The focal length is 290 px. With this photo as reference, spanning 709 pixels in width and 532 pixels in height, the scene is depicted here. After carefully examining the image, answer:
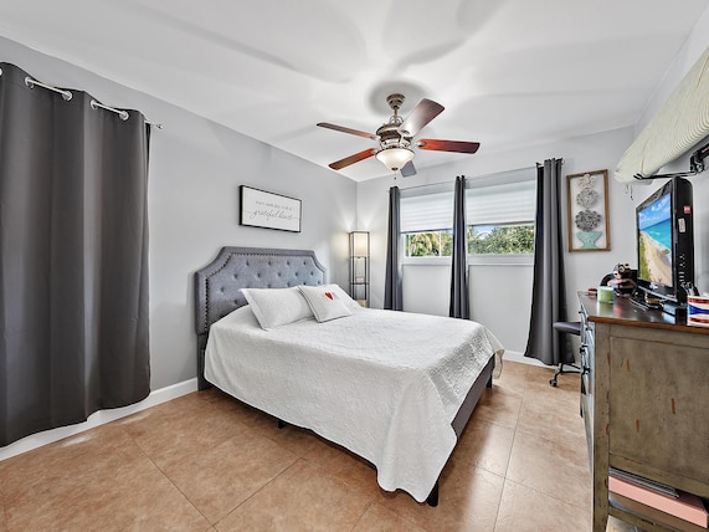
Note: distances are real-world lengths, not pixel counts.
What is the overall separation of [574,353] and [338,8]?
3.68m

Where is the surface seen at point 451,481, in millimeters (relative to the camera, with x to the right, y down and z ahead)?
(541, 1189, 1563)

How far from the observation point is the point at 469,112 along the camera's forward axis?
256cm

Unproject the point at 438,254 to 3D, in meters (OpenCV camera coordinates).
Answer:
(1.21, -0.17, 4.03)

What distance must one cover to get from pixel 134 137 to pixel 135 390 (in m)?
1.95

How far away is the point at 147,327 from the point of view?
234 cm

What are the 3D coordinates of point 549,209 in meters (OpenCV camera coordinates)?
(2.13, -0.61, 3.03)

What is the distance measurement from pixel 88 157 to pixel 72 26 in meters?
0.76

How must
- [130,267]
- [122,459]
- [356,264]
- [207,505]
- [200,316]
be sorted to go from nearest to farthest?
[207,505]
[122,459]
[130,267]
[200,316]
[356,264]

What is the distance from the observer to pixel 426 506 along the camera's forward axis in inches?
55.4

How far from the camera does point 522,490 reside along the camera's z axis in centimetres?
148

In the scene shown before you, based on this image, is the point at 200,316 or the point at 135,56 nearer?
the point at 135,56

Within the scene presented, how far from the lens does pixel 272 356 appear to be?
2.10 metres

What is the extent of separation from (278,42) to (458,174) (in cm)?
265

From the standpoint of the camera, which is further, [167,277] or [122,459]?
[167,277]

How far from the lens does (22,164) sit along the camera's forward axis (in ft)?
6.06

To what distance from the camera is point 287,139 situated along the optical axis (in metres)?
3.20

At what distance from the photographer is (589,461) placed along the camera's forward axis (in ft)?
5.35

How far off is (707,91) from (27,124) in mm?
3562

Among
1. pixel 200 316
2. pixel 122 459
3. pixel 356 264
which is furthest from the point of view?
pixel 356 264

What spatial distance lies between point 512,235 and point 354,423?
2.98 m

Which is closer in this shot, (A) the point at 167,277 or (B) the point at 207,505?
(B) the point at 207,505

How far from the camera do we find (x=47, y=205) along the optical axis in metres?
1.95
